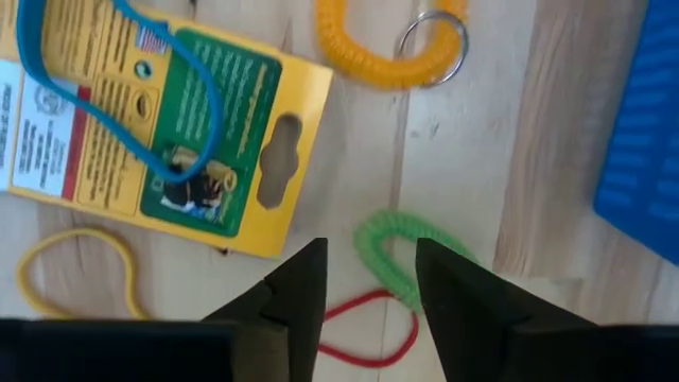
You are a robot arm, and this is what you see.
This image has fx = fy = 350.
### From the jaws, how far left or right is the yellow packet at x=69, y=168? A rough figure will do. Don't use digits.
ten centimetres left

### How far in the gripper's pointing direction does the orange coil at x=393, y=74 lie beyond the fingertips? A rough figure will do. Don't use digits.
three centimetres

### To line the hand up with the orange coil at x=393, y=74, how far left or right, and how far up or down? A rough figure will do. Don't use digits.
one centimetre right, then five centimetres up

